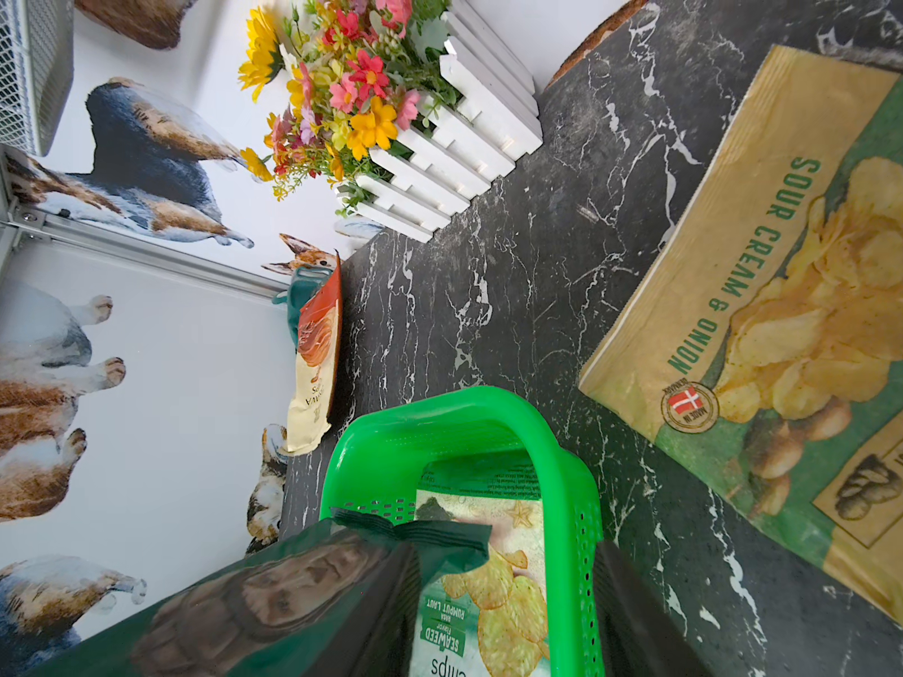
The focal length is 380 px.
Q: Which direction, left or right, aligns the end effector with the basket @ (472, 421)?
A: left
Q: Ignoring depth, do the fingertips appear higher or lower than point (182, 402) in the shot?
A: lower
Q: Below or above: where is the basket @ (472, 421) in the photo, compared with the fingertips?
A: above
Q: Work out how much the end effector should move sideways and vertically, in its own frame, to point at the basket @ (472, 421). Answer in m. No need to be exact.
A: left: 0.03 m / down: 0.07 m
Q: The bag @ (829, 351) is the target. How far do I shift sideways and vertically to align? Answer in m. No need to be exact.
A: right: 0.15 m / up: 0.01 m
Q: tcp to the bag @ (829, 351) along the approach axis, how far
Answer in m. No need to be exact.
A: 0.10 m
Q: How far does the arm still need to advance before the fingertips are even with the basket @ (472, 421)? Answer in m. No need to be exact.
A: 0.14 m
